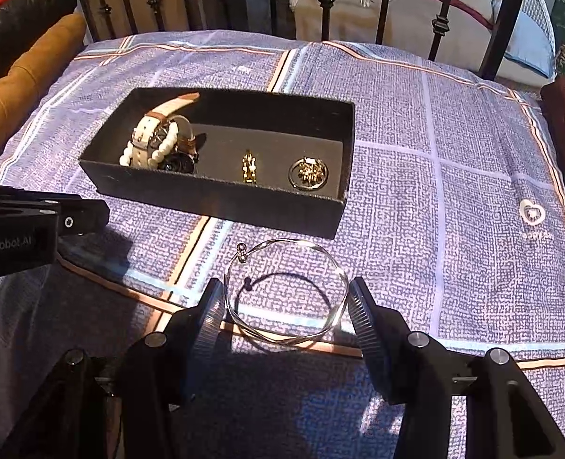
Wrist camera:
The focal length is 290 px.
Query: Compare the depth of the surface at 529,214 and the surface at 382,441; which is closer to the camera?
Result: Closer: the surface at 382,441
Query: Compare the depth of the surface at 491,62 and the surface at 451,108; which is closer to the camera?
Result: Closer: the surface at 451,108
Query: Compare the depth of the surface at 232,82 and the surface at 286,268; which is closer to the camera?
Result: Closer: the surface at 286,268
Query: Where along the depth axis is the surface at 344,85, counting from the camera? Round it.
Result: Depth: 11 in.
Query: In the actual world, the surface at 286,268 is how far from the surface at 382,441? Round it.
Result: approx 5 in
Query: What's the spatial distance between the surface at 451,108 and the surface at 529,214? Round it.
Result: Close to 6 in.
